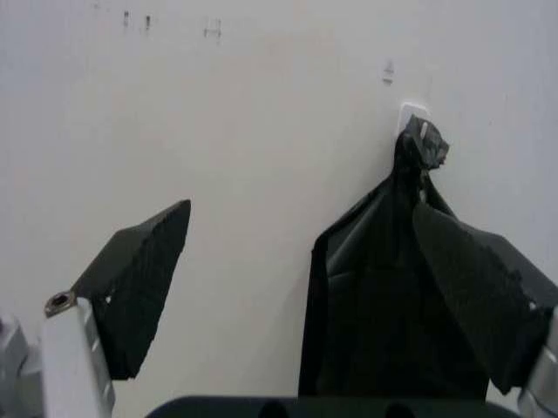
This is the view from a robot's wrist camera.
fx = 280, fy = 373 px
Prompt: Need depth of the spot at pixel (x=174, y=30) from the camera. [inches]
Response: about 16.6 inches

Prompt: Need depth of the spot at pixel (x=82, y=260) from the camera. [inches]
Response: about 17.1 inches

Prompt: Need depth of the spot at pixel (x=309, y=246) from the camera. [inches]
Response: about 18.5 inches

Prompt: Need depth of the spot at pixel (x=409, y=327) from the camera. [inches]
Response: about 18.3 inches

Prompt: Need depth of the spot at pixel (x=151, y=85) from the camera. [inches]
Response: about 16.7 inches

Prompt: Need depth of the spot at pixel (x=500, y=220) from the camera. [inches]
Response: about 19.7 inches

